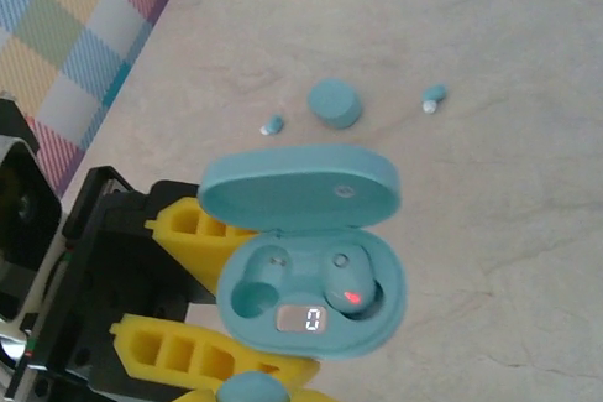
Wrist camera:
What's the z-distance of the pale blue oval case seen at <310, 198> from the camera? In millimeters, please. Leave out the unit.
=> 138
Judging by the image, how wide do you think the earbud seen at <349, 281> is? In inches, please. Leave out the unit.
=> 0.6
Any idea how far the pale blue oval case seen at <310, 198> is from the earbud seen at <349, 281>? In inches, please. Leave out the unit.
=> 1.0
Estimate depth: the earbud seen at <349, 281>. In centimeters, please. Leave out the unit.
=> 13.6
